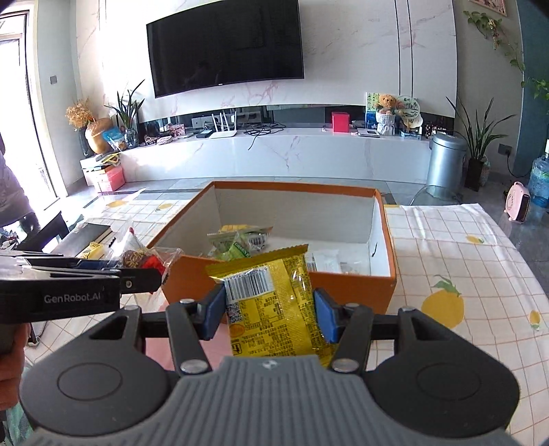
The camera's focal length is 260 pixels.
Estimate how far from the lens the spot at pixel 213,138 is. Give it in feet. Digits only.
5.7
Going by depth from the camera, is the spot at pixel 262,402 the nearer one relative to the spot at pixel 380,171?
yes
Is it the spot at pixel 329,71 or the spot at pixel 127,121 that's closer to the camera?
spot at pixel 329,71
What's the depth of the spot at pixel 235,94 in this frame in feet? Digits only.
5.8
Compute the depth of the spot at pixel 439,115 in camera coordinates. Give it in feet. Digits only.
4.9
